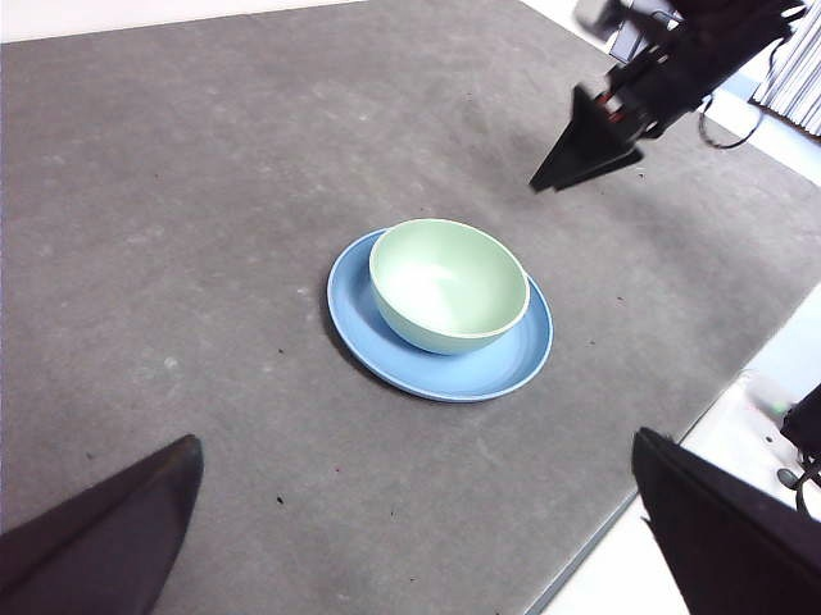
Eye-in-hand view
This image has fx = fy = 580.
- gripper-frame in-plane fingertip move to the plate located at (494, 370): 2.4 in right, then 5.8 in down
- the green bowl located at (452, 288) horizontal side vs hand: Right
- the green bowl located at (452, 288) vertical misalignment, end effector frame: 4.0 in down
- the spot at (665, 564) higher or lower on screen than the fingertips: Lower
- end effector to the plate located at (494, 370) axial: 13.1 in
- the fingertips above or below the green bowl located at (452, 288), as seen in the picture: Below
